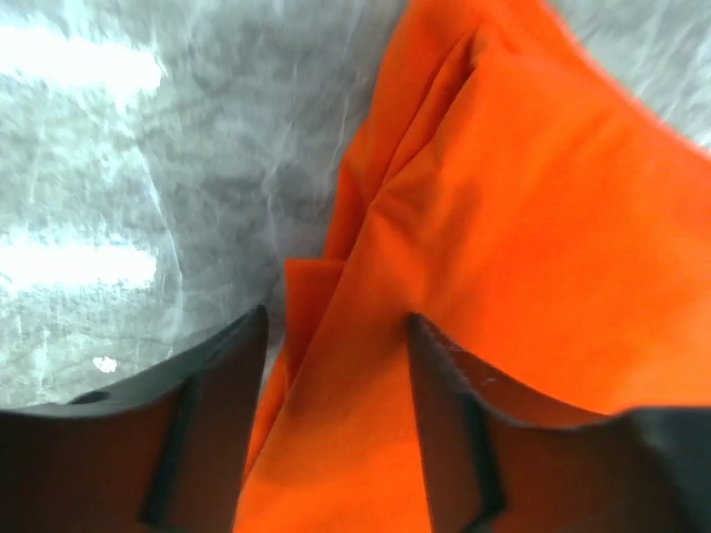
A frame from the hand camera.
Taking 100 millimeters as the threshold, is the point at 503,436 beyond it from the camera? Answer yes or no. No
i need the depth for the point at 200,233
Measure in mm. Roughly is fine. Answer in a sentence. In this image, the depth of the point at 200,233 is roughly 138 millimeters.
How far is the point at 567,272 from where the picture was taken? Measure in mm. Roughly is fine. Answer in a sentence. The distance from the camera to the point at 567,272 is 149 millimeters.
